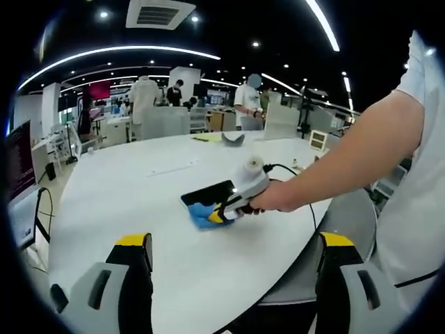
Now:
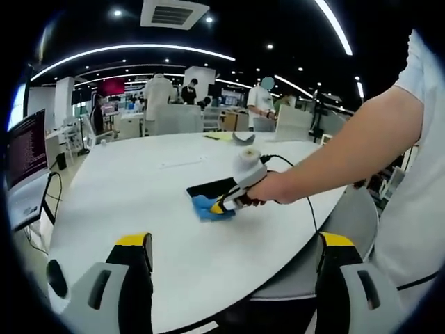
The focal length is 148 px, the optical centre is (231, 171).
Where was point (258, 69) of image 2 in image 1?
[243, 68]
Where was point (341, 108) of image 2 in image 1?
[327, 102]
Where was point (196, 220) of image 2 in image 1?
[194, 229]
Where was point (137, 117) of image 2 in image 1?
[123, 122]
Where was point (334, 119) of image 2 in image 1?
[321, 114]
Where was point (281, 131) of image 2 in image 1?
[270, 130]
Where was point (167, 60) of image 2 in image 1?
[152, 61]
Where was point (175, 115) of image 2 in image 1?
[161, 118]
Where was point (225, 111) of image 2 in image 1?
[211, 111]
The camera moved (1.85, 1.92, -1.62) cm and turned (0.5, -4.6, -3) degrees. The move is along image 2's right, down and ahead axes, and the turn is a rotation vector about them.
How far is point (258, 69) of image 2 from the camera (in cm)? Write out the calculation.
Match in image 1: (243, 68)
Lens distortion: too large to triangulate
Estimated depth ~ 471.2 cm
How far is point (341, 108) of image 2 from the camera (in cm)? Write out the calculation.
Match in image 1: (327, 102)
Lens distortion: too large to triangulate
Estimated depth ~ 457.5 cm
